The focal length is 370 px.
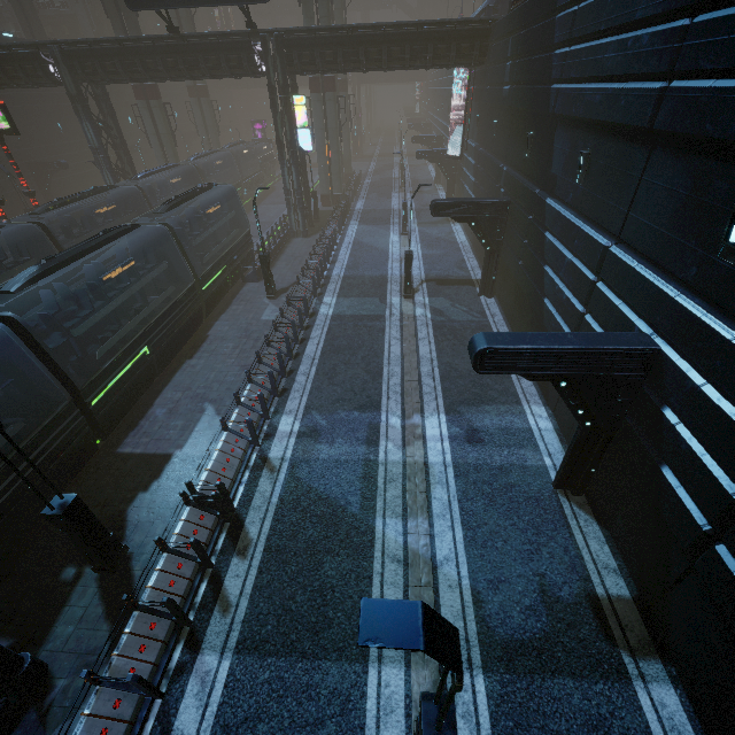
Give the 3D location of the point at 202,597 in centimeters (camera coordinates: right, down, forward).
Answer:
(-378, 529, 844)

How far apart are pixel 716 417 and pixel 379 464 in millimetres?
7796

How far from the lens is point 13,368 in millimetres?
10094

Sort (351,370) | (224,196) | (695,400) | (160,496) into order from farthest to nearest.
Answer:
(224,196) > (351,370) > (160,496) > (695,400)

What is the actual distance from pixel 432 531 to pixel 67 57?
33.7 meters

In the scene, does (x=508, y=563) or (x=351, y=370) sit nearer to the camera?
(x=508, y=563)

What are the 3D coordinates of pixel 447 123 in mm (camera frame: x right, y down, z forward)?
(8823, -26978, 40625)

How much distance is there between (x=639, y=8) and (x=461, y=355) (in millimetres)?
10783

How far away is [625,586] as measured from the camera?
8.34 meters

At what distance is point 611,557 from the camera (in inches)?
348

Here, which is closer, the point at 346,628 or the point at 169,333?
the point at 346,628

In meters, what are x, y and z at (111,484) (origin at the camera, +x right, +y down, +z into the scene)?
(-7.66, 3.50, 11.02)

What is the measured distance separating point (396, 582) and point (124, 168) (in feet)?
113

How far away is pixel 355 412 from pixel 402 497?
372cm

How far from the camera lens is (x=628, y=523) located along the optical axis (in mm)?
8531

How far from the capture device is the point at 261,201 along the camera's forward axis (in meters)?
44.1

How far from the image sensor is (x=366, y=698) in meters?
6.95

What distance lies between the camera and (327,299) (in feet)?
66.8

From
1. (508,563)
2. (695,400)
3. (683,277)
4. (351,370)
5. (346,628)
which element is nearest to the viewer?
(695,400)

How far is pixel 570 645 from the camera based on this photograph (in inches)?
295

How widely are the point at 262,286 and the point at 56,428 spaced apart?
44.5 ft

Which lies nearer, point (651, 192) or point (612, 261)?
point (651, 192)

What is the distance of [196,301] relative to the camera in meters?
17.7
